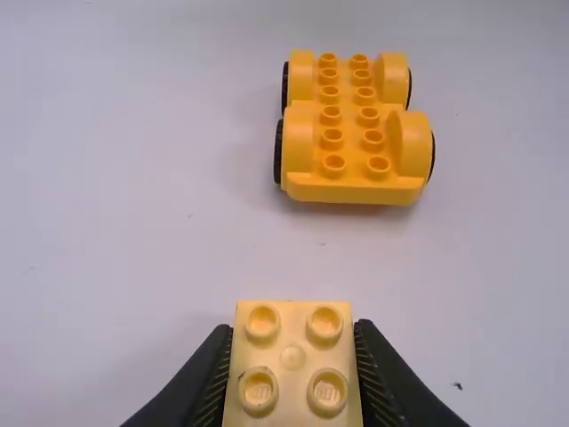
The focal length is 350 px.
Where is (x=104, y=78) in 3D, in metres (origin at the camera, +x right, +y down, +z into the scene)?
(-0.112, -0.083, 0.206)

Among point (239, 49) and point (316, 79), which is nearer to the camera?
point (316, 79)

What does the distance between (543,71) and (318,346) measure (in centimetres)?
24.0

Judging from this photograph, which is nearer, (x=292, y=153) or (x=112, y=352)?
(x=112, y=352)

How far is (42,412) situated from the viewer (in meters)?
0.096

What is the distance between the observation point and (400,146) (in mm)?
127

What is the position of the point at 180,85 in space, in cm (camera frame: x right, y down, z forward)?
(-6.5, -7.7, 20.2)

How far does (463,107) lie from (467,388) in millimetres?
152

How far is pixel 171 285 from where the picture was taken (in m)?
0.122

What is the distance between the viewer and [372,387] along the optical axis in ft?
0.236

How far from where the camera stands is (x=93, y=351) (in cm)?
10.7

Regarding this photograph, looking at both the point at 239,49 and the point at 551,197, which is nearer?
the point at 551,197

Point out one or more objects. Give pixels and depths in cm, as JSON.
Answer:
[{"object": "studded block", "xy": [293, 358], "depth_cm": 8.7}]

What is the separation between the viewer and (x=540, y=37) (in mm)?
252

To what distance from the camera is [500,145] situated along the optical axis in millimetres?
174

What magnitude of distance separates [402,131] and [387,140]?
0.010 meters

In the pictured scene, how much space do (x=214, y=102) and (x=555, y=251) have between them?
17.4 centimetres

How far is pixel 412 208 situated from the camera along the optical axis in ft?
0.478
